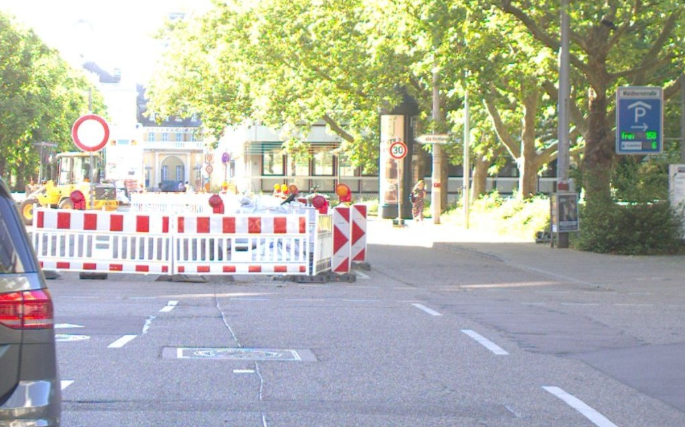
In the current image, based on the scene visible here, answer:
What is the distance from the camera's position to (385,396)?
50.6ft

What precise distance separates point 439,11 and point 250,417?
4932cm

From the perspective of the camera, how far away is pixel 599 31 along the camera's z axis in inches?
2209

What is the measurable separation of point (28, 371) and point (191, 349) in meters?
10.00

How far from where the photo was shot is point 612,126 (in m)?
56.2

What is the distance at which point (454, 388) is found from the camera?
16.2 meters

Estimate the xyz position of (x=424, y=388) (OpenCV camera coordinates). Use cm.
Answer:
(57, 122, 1612)

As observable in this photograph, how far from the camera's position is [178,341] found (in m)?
20.2

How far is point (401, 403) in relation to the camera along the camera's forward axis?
1514 centimetres

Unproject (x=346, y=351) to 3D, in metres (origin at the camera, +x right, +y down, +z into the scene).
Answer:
(0.03, 1.16, 19.25)

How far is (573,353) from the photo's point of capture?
19.5 metres

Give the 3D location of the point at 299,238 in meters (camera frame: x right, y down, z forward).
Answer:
(-0.80, 0.47, 42.89)

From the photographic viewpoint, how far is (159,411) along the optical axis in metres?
14.4

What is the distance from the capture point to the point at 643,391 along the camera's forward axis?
16575 mm
